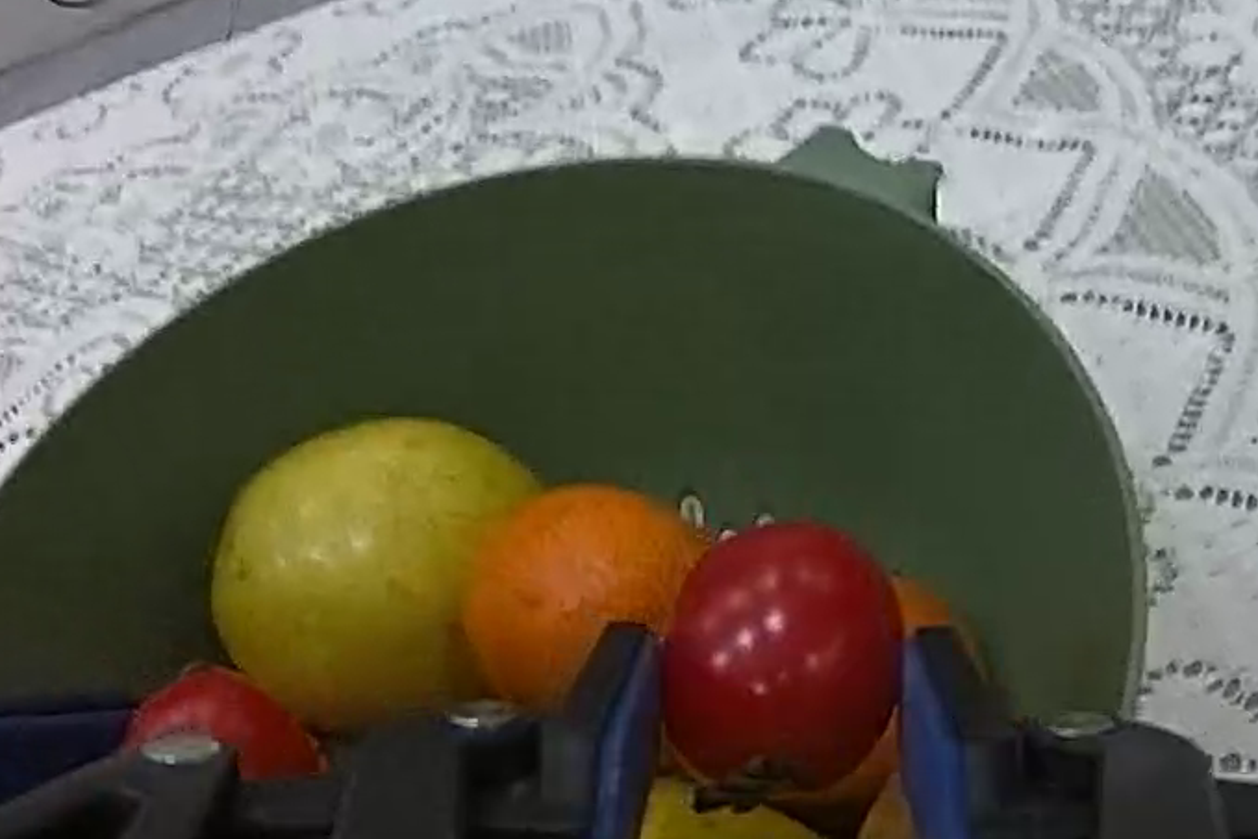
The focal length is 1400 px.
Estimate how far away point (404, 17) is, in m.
0.511
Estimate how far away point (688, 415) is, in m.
0.276
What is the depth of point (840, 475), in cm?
26.4
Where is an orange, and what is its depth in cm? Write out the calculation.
Pixel: (582, 558)
Edges: (473, 652), (671, 508)
Size in pixels = √((671 - 473)² + (652 - 508)²) = 245 px
Physical size ≈ 3.8 cm
Distance from the camera = focal length · physical size / size in pixels = 1400 · 3.8 / 245 = 21.7 cm
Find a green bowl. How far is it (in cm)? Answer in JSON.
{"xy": [747, 341], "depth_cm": 26.1}
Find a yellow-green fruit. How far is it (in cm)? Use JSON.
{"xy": [336, 584], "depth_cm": 22.6}
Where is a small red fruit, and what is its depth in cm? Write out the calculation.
Pixel: (779, 651)
Edges: (783, 523), (783, 788)
Size in pixels = 788 - 523 = 265 px
Physical size ≈ 2.8 cm
Distance from the camera = focal length · physical size / size in pixels = 1400 · 2.8 / 265 = 14.8 cm
